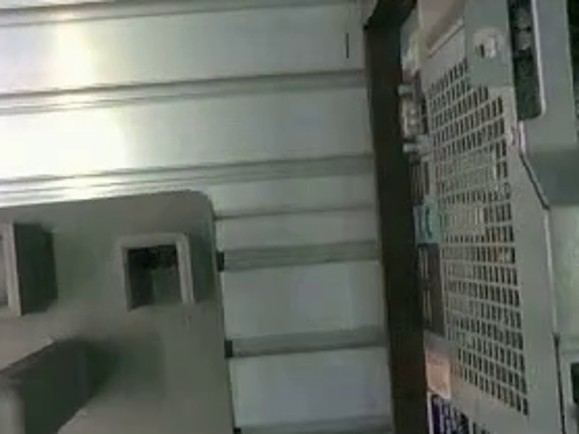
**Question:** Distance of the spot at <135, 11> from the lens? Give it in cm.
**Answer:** around 37cm

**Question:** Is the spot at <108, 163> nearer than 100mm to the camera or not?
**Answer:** no

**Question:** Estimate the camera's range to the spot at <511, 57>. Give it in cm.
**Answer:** around 23cm

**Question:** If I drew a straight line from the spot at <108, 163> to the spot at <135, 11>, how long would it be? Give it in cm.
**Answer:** around 7cm

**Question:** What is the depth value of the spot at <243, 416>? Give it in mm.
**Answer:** around 370mm

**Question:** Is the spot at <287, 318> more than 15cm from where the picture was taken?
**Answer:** yes

